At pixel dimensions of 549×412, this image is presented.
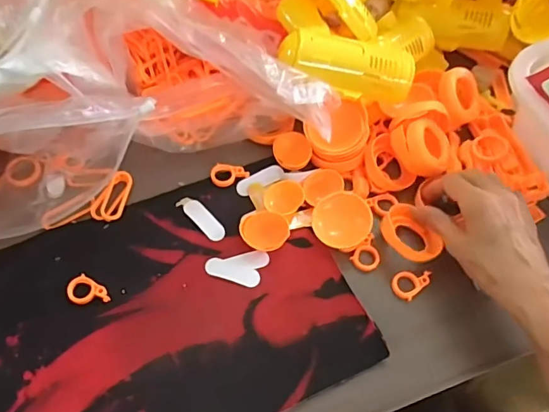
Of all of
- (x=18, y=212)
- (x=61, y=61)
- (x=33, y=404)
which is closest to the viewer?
(x=33, y=404)

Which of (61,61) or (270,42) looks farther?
(270,42)

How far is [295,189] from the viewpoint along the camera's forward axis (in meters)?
0.45

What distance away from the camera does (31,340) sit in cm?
36.9

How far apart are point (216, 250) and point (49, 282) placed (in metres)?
0.15

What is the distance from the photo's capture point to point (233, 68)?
1.317ft

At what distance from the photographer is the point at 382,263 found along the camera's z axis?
1.405ft

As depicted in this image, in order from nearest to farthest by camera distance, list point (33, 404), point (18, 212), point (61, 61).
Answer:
point (33, 404) < point (61, 61) < point (18, 212)

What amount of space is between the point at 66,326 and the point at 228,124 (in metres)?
0.25

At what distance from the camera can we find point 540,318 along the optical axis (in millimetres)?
337

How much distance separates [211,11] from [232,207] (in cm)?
20.5

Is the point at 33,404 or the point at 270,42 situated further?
the point at 270,42

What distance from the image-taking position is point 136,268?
0.41 metres

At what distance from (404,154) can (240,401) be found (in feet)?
0.90

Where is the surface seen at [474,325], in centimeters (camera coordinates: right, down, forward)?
(19.1, 11.5, 44.4)

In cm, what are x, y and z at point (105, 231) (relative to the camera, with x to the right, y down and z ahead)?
(-16.1, 2.4, 42.6)

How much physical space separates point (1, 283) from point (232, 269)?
0.683 feet

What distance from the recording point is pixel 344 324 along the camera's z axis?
1.290 ft

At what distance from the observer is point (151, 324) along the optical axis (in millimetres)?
381

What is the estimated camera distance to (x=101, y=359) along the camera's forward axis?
0.36 metres

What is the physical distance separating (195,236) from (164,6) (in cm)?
19.8

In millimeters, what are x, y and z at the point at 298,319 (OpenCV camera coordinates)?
(21, 99, 394)
